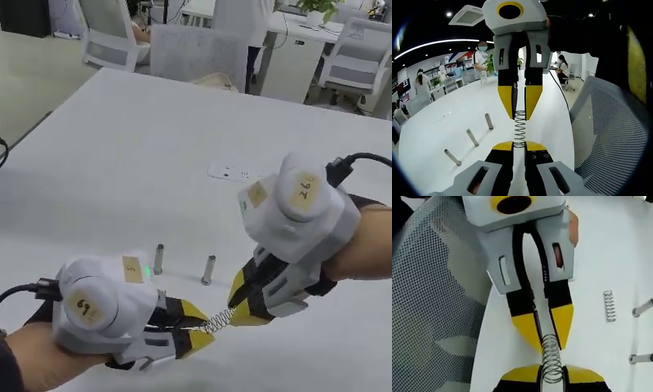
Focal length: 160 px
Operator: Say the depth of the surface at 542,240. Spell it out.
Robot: one hundred thirty-seven millimetres
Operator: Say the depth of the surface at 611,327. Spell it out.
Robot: two hundred twenty-eight millimetres
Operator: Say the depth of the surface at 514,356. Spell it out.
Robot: two hundred thirty-six millimetres
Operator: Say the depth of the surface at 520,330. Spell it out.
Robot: one hundred fifty-one millimetres
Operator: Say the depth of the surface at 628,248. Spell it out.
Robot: two hundred seventy-nine millimetres
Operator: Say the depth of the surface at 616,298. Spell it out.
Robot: two hundred forty-four millimetres
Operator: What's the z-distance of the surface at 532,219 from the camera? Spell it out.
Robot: one hundred thirty millimetres
